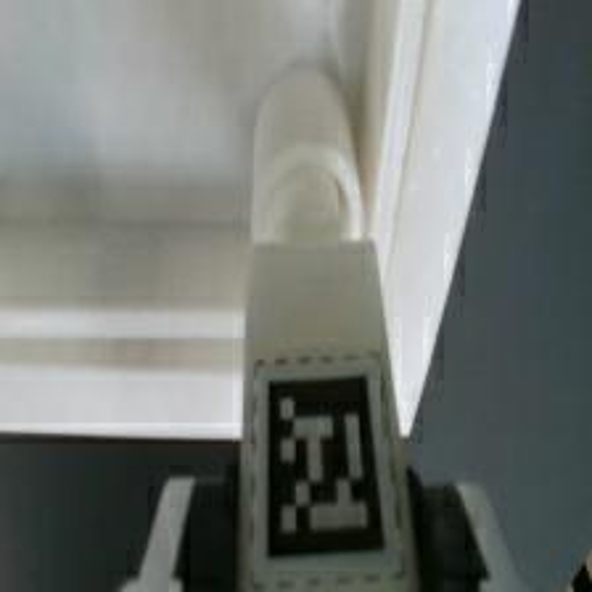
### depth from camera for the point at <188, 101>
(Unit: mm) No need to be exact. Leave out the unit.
136

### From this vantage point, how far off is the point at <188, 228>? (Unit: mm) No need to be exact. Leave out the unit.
152

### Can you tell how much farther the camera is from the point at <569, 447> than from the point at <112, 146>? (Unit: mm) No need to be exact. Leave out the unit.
79

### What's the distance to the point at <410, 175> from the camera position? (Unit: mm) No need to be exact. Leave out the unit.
118

